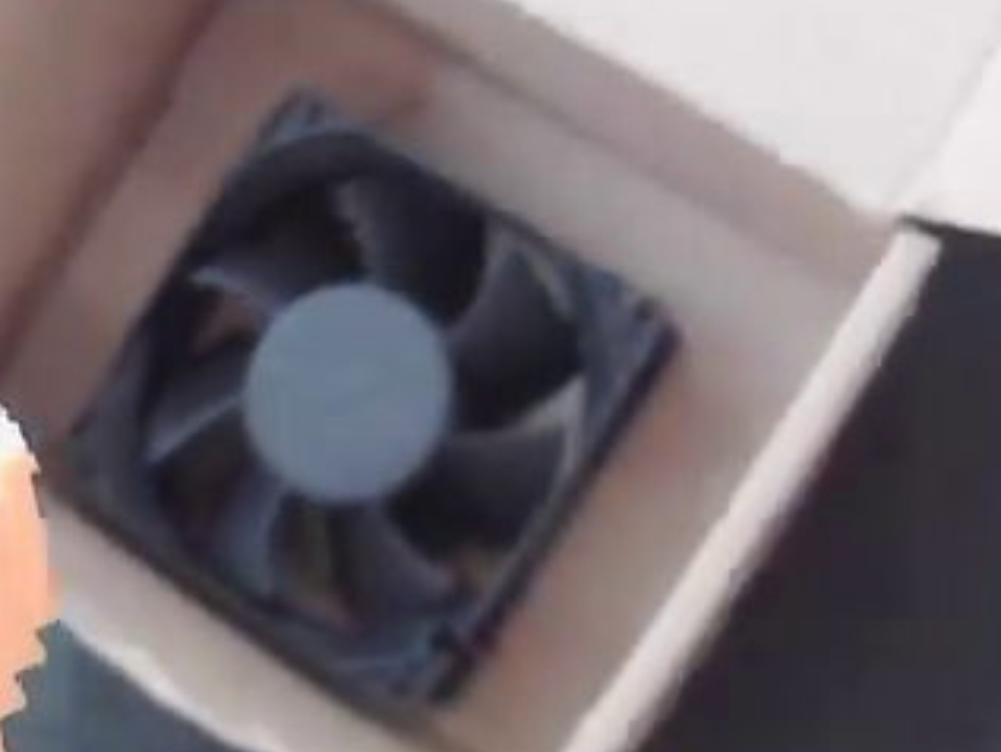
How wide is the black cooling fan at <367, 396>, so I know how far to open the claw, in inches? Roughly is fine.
4 in.
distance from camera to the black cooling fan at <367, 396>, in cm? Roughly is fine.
33 cm.
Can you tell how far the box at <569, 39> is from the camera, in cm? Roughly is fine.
28 cm.
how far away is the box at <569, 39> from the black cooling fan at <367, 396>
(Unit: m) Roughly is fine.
0.09 m.
